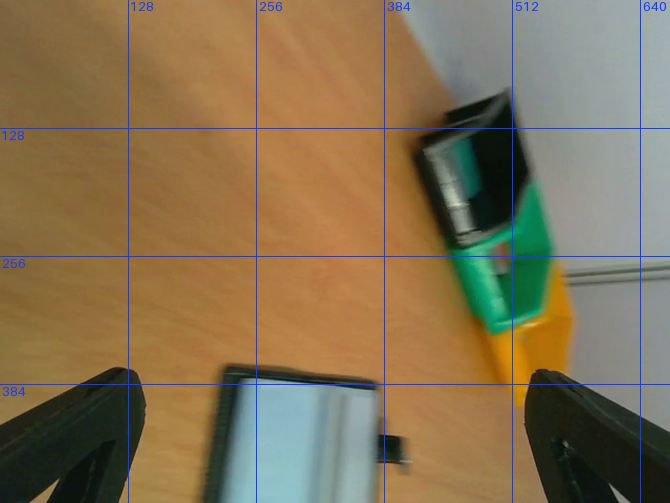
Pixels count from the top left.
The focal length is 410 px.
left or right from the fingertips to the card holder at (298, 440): Left.
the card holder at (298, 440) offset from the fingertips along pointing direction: 4.2 in.
